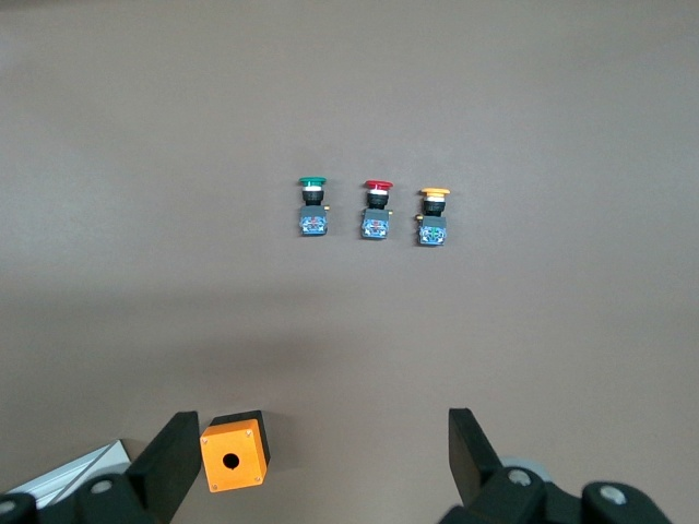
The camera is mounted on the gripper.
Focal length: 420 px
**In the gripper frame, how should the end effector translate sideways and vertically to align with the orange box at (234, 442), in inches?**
left 6 in and down 9 in

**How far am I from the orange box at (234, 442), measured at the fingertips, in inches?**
about 18 in

